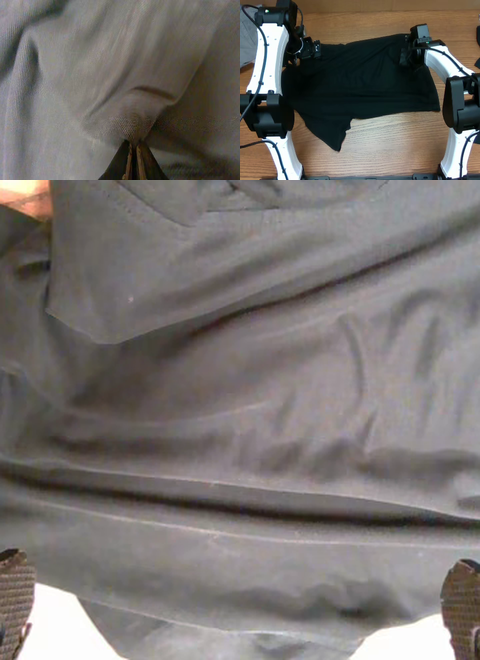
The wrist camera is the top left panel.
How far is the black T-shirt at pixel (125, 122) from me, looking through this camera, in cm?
10.4 centimetres from the camera.
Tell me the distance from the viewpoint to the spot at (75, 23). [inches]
I'd say 4.6 inches.
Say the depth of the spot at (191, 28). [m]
Looks like 0.092 metres.
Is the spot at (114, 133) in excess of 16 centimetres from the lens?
No
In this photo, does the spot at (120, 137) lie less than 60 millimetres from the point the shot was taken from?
No
